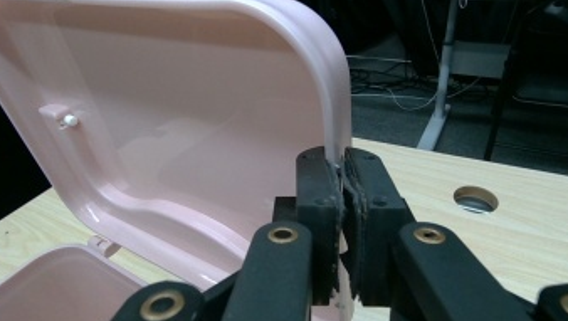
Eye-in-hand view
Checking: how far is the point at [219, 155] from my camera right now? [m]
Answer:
0.196 meters
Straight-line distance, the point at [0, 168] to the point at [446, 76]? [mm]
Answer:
1606 millimeters
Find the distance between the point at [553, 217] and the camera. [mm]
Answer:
388 millimeters
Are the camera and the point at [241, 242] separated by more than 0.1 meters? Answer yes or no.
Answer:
yes
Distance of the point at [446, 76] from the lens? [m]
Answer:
1.556 meters
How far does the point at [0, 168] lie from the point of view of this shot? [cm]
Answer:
99.5 centimeters
